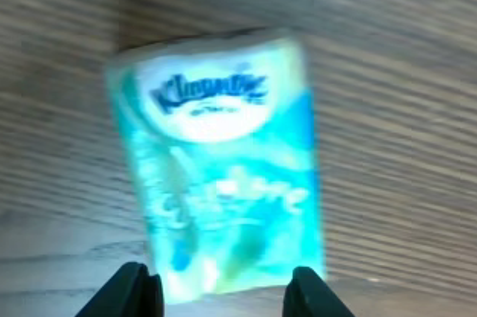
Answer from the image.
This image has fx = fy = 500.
### How much length does the teal-and-white plastic packet at (211, 92) have?
73 mm

### Find the true width of the teal-and-white plastic packet at (211, 92).
50 mm

### At what distance from the camera does the teal-and-white plastic packet at (211, 92) appear?
127 mm

